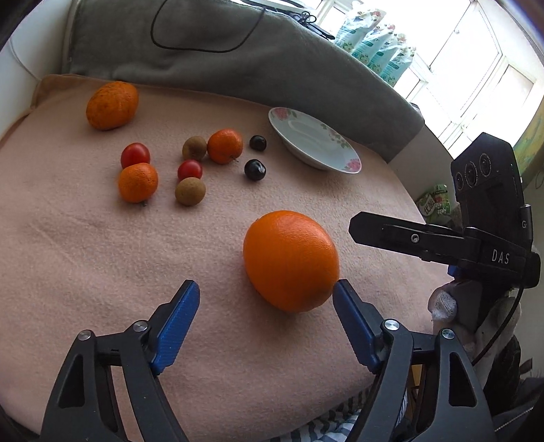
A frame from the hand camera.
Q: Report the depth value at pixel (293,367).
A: I'd say 126 millimetres.
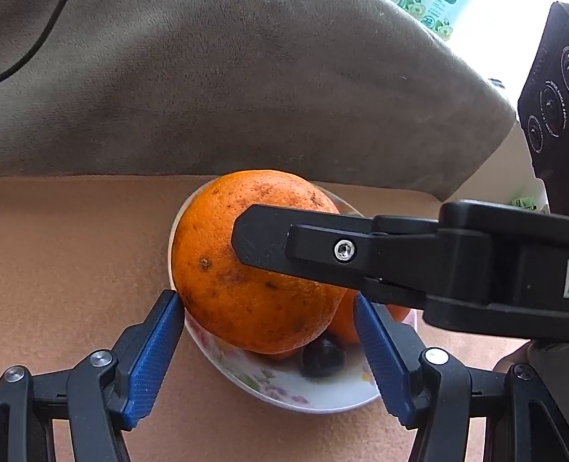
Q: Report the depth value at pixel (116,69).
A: I'd say 130 millimetres.
